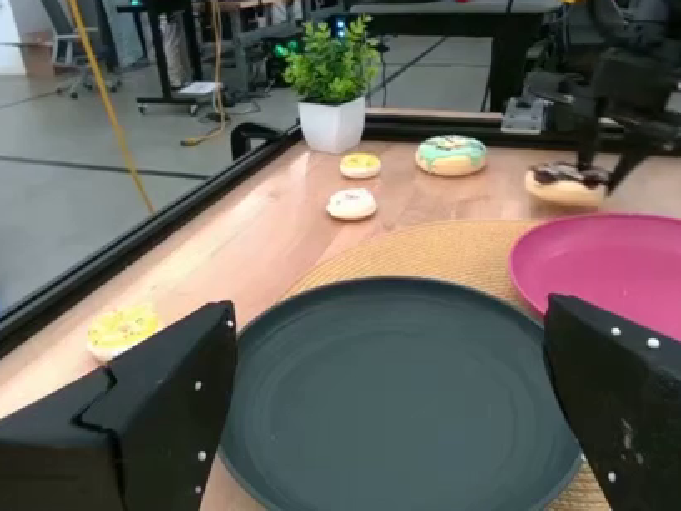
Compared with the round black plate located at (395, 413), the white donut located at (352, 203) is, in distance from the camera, farther.
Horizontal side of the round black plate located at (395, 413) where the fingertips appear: left
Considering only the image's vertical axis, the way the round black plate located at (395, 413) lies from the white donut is down.
